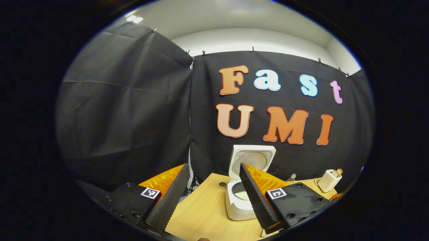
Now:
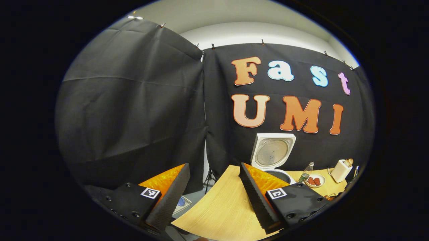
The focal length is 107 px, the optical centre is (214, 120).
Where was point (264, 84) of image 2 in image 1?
[249, 94]
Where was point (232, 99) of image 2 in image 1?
[216, 108]
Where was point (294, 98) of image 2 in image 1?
[279, 108]
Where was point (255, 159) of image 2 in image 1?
[232, 169]
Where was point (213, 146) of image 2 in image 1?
[197, 153]
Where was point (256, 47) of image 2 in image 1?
[245, 55]
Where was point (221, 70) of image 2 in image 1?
[208, 78]
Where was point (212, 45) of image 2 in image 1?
[203, 52]
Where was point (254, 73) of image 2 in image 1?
[240, 83]
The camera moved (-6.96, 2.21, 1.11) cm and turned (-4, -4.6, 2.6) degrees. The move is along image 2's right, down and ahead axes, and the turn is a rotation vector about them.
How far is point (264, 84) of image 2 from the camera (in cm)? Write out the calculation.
Match in image 1: (249, 94)
Lens distortion: too large to triangulate
Estimated depth ~ 77.3 cm
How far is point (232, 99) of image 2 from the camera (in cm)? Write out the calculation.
Match in image 1: (216, 108)
Lens distortion: small
With the camera's turn undone = (216, 108) rotated by (4, 4.6, -2.6) degrees = (224, 100)
Parallax in x = 224 - 232 = -8 px, too small to triangulate
Estimated depth ~ 93.3 cm
